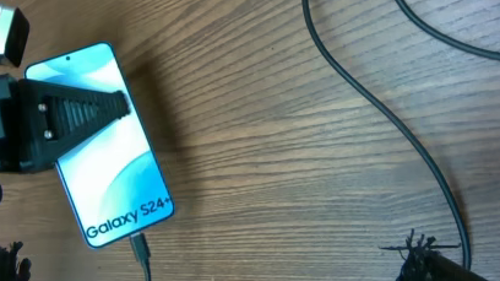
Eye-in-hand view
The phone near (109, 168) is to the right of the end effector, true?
No
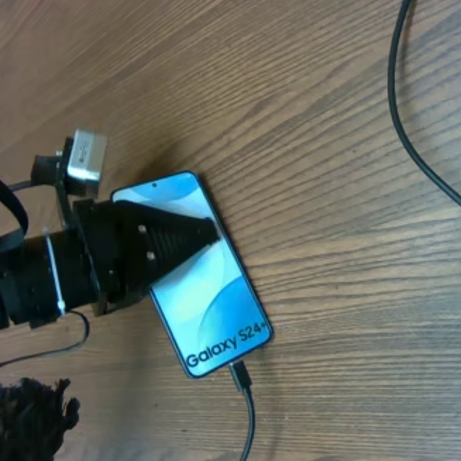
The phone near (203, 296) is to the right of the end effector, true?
No
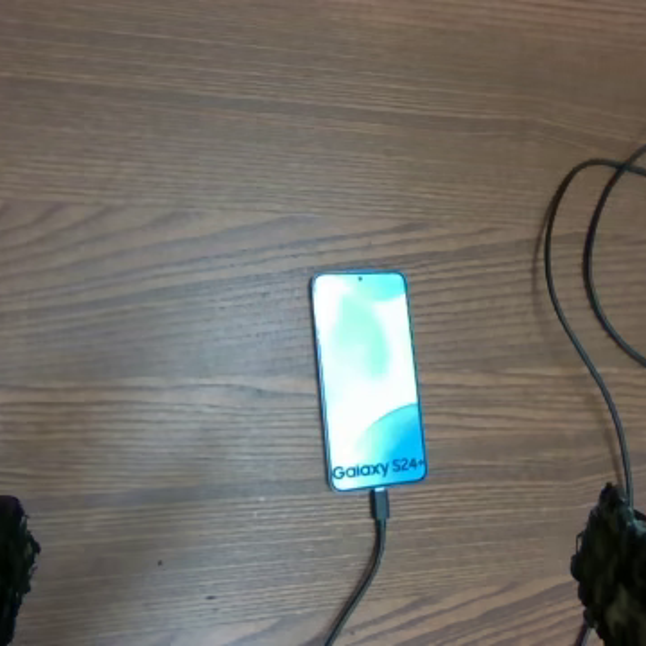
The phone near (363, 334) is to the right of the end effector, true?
Yes
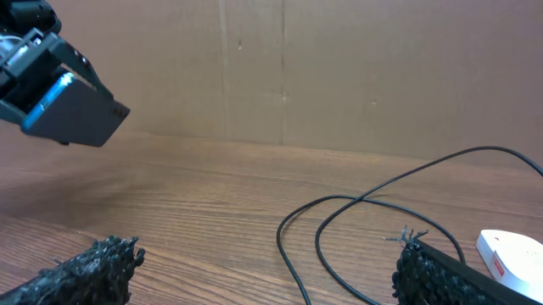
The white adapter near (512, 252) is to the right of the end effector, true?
Yes
